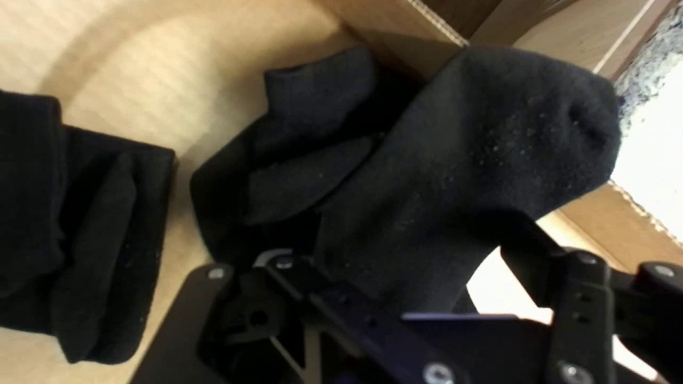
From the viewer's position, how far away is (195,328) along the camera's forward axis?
8.9cm

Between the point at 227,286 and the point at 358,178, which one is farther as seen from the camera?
the point at 358,178

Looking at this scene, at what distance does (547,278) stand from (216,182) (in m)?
0.127

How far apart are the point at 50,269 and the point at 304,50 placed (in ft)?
0.412

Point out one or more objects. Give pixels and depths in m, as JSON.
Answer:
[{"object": "black cloth", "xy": [480, 139], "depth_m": 0.143}]

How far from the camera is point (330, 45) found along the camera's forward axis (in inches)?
6.74

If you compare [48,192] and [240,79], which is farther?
[240,79]

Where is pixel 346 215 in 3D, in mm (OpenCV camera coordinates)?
(1, 9, 148)

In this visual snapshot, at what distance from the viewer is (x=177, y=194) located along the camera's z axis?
0.161 m

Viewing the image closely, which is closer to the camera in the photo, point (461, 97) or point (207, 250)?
point (461, 97)

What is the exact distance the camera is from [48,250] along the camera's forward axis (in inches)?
5.15

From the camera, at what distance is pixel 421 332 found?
8.9 cm

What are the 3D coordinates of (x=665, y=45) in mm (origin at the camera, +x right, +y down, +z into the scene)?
(168, -77, 205)

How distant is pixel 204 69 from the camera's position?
161mm

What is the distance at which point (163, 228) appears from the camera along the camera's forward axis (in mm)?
149

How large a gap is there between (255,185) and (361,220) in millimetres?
42

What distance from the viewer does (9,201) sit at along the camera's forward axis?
0.129 m

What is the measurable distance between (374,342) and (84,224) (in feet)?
0.373
